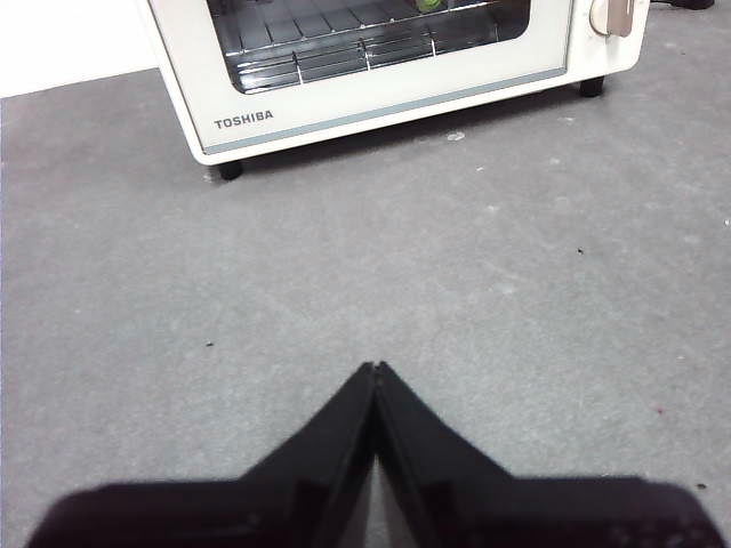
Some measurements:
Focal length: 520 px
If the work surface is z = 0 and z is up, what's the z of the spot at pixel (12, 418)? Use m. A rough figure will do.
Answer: 0.00 meters
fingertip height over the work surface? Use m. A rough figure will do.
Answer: 0.10 meters
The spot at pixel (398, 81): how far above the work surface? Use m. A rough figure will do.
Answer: 0.06 meters
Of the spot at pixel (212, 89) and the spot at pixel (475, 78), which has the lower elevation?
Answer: The spot at pixel (475, 78)
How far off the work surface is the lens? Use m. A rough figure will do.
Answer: 0.20 meters
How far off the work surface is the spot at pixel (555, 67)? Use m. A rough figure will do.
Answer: 0.04 meters
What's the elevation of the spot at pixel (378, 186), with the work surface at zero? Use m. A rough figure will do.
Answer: 0.00 meters
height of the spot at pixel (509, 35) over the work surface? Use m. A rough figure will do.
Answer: 0.07 meters
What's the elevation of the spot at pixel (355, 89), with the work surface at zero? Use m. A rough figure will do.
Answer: 0.06 meters
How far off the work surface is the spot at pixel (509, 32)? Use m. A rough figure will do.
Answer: 0.07 meters
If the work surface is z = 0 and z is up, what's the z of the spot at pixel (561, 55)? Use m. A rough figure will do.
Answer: 0.05 meters
